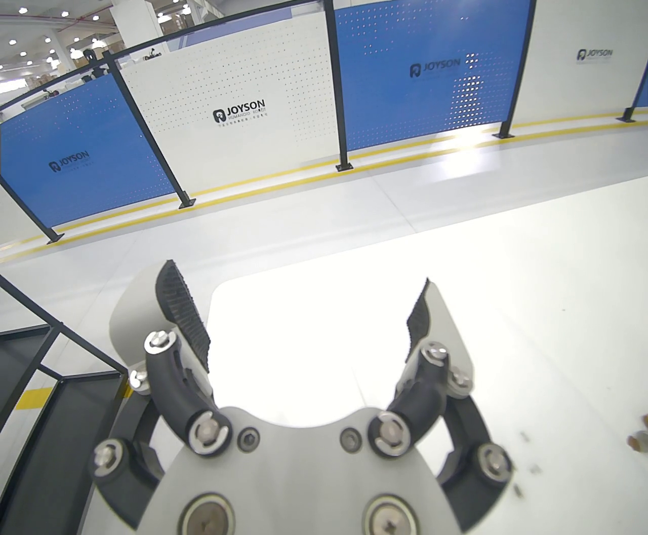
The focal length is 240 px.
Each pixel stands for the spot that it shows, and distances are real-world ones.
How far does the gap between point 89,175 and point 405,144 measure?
2.732 meters

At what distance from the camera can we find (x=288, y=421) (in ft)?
0.822

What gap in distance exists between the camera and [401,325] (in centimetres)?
30.5

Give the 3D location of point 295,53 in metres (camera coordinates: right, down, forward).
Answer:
(-0.076, -1.494, 1.598)

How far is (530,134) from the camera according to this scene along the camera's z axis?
203.1cm

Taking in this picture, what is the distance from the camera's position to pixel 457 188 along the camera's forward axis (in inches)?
66.86

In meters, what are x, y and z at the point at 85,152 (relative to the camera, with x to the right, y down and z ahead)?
(-1.769, -0.950, 1.813)

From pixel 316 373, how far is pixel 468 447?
22.8cm

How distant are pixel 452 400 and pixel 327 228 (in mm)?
1639

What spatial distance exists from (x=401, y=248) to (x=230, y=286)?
0.298m

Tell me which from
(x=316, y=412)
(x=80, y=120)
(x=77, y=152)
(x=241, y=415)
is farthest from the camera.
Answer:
(x=77, y=152)

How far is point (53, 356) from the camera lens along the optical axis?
1313 millimetres

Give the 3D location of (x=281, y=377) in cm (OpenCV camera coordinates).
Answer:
(-3.0, 12.6, 28.6)

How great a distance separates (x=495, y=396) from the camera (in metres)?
0.229

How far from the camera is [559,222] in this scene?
1.244ft

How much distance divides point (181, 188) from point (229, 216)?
1.921ft

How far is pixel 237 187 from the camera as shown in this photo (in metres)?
2.282

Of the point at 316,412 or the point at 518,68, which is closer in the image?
the point at 316,412

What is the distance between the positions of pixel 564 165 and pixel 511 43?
0.997 meters

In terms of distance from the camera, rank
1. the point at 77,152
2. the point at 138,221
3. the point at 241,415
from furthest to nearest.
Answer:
the point at 138,221, the point at 77,152, the point at 241,415

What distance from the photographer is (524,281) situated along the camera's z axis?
1.032 feet

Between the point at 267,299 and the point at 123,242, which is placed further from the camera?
the point at 123,242

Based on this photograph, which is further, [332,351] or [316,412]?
[332,351]
